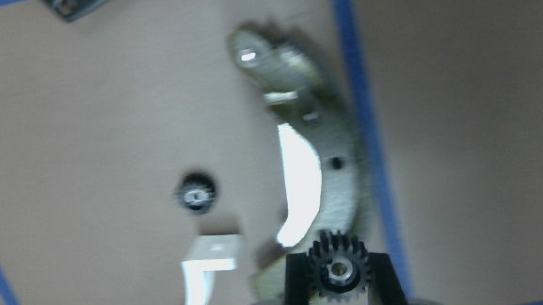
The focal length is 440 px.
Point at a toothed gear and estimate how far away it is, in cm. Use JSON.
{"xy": [340, 268], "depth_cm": 14.6}
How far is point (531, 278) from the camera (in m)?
0.252
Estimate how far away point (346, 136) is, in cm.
20.4
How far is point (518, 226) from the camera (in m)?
0.243
